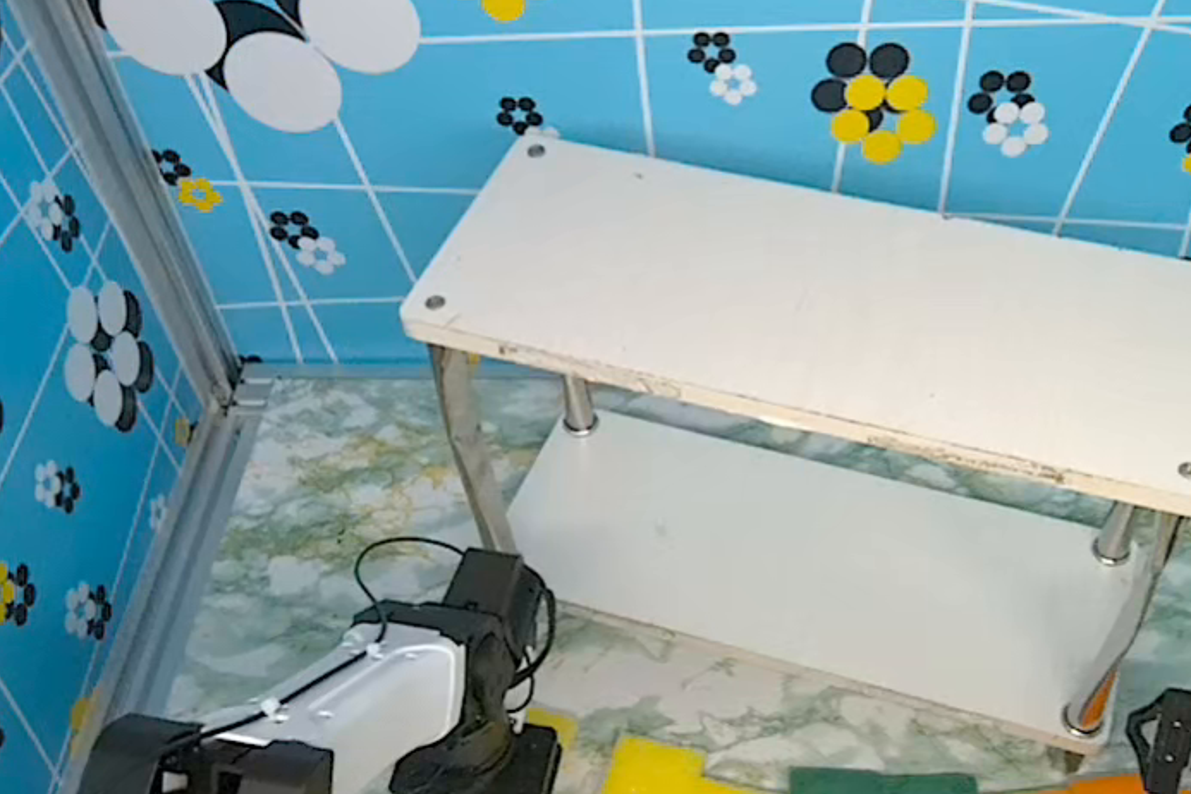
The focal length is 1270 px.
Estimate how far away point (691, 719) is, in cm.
99.1
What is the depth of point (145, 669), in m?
1.048
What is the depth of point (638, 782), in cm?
95.4
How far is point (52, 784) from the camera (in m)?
1.003
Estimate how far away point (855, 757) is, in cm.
98.2
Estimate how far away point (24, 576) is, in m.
0.962
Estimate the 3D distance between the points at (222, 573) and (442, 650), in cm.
51.7
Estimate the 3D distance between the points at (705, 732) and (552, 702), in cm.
12.7
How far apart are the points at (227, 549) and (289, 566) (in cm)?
5.9
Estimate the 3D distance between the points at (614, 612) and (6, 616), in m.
0.448
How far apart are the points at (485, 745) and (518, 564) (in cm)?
11.5
